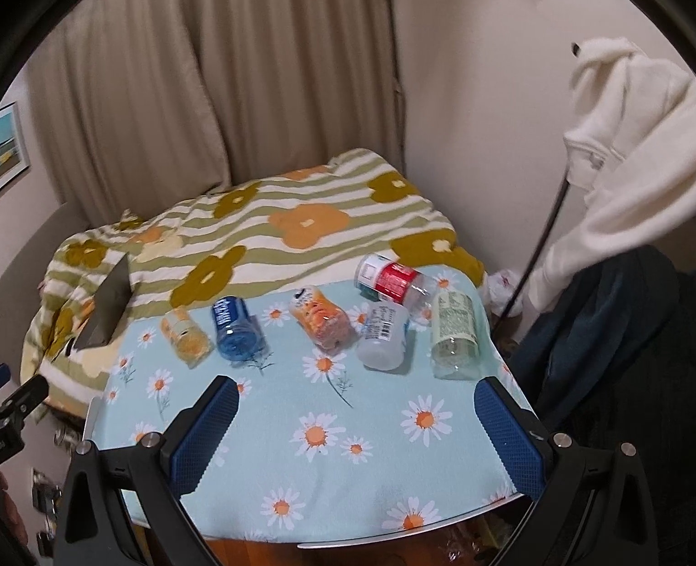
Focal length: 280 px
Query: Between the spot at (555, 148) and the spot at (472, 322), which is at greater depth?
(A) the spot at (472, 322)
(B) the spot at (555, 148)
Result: B
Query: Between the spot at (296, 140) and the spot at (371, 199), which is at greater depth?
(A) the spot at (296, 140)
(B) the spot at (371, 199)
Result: A
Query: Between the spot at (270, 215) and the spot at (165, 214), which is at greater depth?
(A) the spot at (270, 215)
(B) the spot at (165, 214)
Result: B
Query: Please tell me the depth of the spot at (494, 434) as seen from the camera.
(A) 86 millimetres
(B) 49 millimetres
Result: A
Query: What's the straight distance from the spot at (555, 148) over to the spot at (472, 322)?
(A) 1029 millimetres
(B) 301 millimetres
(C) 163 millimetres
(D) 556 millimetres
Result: D
